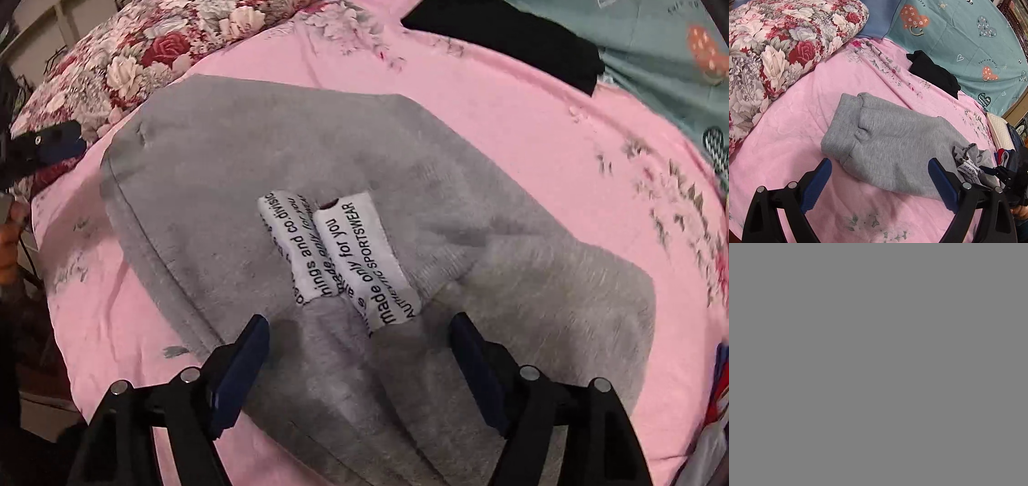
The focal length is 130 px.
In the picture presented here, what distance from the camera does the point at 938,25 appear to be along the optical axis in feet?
1.469

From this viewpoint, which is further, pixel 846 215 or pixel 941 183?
pixel 846 215

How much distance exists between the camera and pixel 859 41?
45.4cm

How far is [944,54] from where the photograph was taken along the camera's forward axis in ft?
1.816

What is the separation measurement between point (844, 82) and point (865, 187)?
232 millimetres

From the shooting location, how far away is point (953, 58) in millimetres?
557

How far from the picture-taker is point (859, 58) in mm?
377

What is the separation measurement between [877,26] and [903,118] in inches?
19.60

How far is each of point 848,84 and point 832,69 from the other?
0.070 m

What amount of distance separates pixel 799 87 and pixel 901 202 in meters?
0.276

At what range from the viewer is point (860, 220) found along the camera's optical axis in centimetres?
12.0

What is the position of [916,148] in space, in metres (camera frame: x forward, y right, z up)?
(0.216, 0.066, -0.048)

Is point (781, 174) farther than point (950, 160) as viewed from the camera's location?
No

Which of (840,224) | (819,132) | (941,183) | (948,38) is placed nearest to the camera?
(941,183)

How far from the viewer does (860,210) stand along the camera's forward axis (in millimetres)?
129

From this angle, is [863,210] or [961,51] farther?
[961,51]

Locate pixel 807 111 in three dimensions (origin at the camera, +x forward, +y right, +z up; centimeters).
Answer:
(19.7, -12.3, 1.8)

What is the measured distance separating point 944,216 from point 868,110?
226 mm

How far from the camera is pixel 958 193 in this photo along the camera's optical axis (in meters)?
0.060

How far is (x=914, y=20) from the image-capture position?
45.9 cm

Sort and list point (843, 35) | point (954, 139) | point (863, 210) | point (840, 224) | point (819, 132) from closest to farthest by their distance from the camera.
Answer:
point (840, 224) → point (863, 210) → point (819, 132) → point (954, 139) → point (843, 35)

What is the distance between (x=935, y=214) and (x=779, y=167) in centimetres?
24.4

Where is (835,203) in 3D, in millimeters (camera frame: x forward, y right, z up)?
(124, -52, -98)
